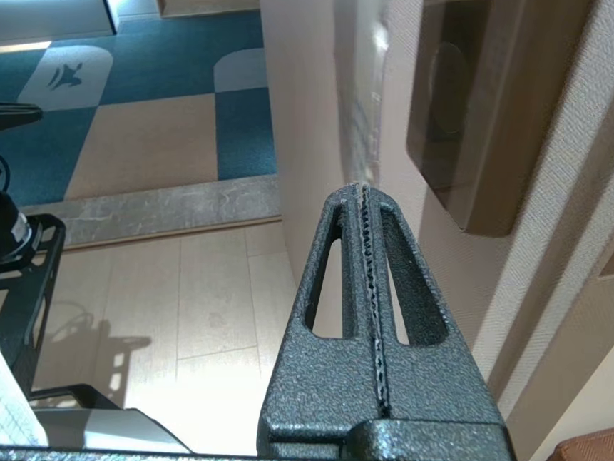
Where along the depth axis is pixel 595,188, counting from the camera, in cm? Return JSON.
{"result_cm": 14.8}
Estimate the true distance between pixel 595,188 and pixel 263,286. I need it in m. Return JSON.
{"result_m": 1.139}
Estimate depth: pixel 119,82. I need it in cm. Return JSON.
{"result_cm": 219.7}
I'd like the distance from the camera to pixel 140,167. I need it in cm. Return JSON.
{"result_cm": 168.4}
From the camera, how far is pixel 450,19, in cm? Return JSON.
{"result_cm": 16.2}
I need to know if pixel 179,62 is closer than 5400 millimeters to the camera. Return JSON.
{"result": true}
